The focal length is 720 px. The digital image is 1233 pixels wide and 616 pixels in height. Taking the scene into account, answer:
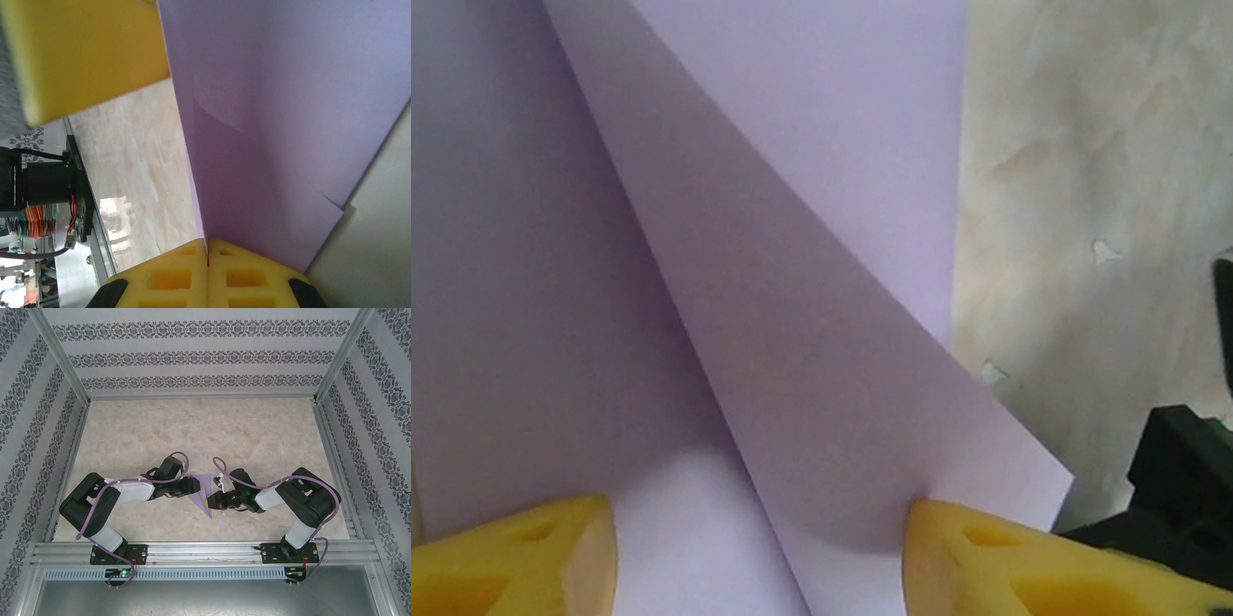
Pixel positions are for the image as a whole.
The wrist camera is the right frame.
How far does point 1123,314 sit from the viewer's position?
0.672ft

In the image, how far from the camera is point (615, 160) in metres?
0.081

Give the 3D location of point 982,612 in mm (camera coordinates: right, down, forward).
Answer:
(15, 28, 68)

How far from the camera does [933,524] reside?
0.282 feet

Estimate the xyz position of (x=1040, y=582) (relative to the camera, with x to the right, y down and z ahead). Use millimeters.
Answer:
(22, 28, 75)

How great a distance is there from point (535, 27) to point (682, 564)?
0.078m

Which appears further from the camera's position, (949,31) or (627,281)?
(949,31)

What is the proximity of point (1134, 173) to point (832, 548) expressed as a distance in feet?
0.446

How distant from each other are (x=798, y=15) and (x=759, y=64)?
0.010 m

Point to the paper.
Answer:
[731,198]

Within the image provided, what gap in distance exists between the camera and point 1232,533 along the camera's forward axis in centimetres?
15.6

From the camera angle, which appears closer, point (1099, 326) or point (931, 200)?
point (931, 200)

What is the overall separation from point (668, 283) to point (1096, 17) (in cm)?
12.7

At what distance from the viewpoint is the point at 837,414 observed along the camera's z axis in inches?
3.85

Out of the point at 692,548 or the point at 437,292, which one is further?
the point at 692,548

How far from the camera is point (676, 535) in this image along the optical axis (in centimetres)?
10.6

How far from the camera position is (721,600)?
0.379ft

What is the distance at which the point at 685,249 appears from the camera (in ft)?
0.283
